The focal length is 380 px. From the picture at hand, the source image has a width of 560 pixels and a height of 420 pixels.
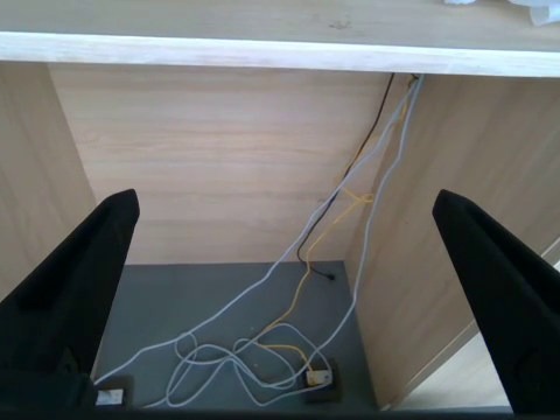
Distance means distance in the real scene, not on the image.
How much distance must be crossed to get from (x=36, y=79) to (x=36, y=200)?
217mm

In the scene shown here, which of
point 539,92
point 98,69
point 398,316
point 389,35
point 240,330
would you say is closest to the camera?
point 389,35

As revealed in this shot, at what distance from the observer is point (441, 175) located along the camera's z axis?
0.75 meters

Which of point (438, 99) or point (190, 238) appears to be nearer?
point (438, 99)

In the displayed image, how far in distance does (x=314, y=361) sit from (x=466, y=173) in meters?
0.65

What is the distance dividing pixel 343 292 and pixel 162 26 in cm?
105.8

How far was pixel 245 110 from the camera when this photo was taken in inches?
33.65

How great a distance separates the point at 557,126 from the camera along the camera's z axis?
51.6cm

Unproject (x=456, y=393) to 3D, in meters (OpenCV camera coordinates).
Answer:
(0.387, 0.405, 0.880)

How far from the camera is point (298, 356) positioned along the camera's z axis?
3.536ft

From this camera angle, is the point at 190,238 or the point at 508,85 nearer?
the point at 508,85

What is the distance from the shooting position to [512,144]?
1.920ft

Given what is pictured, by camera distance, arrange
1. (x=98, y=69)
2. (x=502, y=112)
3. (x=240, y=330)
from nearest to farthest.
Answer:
(x=502, y=112) → (x=98, y=69) → (x=240, y=330)

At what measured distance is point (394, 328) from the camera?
3.073ft

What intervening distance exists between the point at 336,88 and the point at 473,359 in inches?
23.25

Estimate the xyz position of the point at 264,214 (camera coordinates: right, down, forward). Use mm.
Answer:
(-44, 16, 1098)

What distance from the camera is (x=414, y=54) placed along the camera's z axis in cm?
27.5

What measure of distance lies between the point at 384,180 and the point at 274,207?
0.29 m

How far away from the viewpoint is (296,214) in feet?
3.65

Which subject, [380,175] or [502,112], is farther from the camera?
[380,175]

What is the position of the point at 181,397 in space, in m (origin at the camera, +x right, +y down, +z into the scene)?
(-0.251, 0.479, 0.986)

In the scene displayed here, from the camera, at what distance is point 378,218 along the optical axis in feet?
3.34

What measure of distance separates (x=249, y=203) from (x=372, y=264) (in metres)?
0.36
